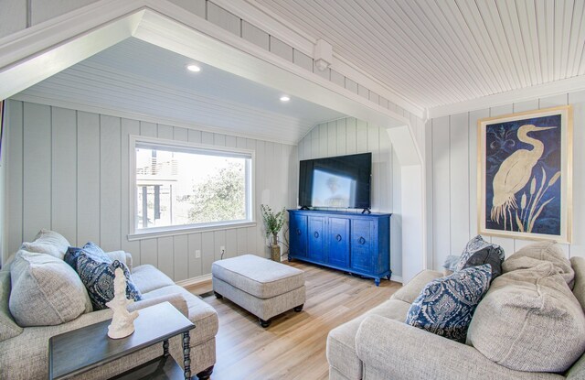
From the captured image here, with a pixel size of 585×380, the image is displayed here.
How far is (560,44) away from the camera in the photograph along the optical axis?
2.00 meters

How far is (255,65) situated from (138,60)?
1.43 m

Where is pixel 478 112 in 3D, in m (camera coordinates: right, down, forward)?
(2.28, -0.95, 3.21)

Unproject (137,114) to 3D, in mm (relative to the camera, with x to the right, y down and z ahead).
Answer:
(-1877, -908, 3176)

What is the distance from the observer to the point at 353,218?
384cm

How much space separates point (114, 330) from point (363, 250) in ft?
10.3

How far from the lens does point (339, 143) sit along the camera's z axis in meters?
4.43

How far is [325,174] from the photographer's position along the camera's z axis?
4.42 meters

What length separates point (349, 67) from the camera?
2178 millimetres

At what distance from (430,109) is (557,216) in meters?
1.83

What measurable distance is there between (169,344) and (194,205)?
8.34 feet

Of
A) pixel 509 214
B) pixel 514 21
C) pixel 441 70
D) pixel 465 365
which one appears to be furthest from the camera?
pixel 509 214

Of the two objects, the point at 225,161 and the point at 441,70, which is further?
the point at 225,161

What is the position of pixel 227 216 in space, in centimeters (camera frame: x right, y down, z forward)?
(-107, 43, 429)

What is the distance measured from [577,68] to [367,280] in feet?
10.4

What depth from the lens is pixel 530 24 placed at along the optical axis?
173cm

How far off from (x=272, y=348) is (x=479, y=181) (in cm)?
297

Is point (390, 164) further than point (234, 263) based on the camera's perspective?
Yes

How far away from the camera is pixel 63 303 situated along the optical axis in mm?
1291

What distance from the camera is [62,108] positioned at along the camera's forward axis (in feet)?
9.01

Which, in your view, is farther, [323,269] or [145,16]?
[323,269]

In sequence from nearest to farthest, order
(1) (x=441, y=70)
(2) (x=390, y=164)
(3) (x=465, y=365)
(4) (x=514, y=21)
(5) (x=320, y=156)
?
(3) (x=465, y=365)
(4) (x=514, y=21)
(1) (x=441, y=70)
(2) (x=390, y=164)
(5) (x=320, y=156)

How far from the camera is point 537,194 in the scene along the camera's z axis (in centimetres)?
281
